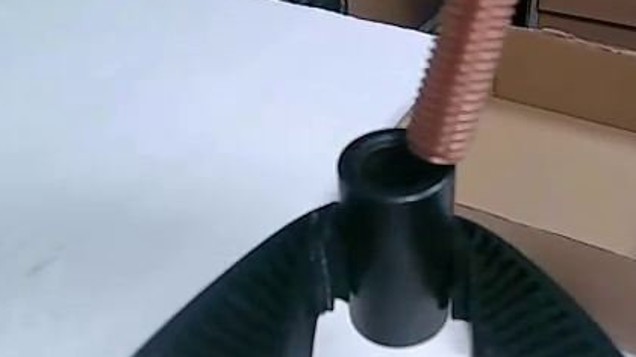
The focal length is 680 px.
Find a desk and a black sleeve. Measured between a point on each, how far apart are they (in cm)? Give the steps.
Desk: at (103, 100), depth ≈ 42.1 cm
Black sleeve: at (392, 220), depth ≈ 11.3 cm
Offset across the image ≈ 19.3 cm
Depth offset = 42.1 - 11.3 = 30.8 cm
Straight-line distance = √(offset across the image² + depth offset²) = √(19.3² + 30.8²) = 36.3 cm
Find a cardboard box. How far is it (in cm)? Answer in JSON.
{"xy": [586, 265], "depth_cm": 26.5}
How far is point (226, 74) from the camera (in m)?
0.449
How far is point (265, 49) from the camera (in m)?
0.477
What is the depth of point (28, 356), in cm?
27.1
